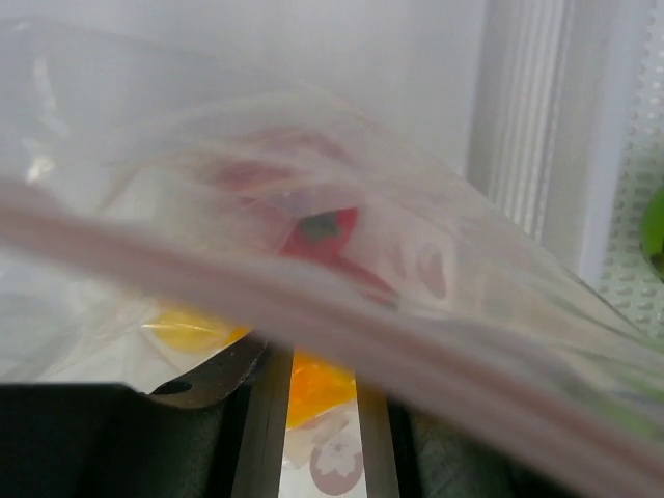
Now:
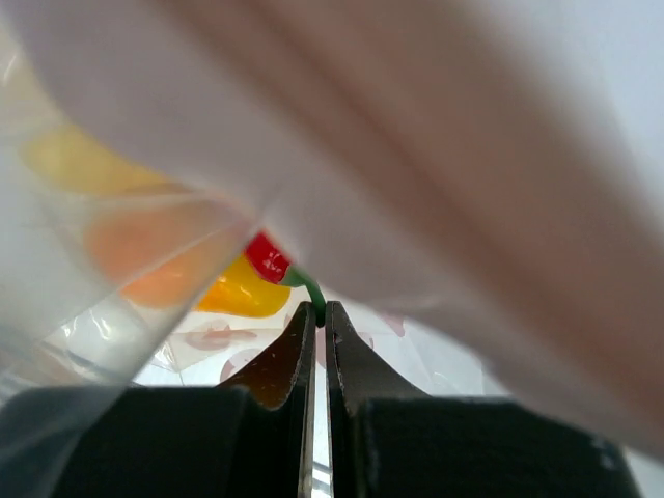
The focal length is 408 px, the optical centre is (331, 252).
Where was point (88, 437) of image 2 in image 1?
on the gripper
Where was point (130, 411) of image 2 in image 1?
on the gripper
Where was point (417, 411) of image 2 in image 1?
on the gripper
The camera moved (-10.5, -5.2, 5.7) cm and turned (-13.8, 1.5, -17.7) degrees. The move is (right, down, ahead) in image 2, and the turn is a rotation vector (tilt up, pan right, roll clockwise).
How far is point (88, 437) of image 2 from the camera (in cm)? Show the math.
In image 1: it moves with the camera, so can't triangulate
Depth by eye ≈ 3.8 cm
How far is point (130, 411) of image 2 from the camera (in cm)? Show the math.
In image 1: it moves with the camera, so can't triangulate
Depth by eye ≈ 4.0 cm
